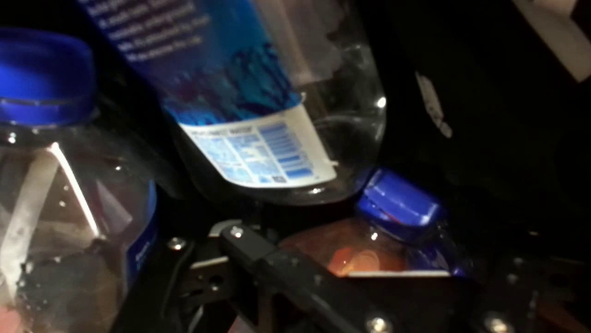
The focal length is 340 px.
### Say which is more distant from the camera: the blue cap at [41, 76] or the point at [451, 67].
The point at [451, 67] is the more distant one.

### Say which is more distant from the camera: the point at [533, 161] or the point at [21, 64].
The point at [533, 161] is the more distant one.

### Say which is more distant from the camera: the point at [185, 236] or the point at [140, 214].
The point at [185, 236] is the more distant one.

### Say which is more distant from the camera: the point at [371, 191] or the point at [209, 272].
The point at [371, 191] is the more distant one.

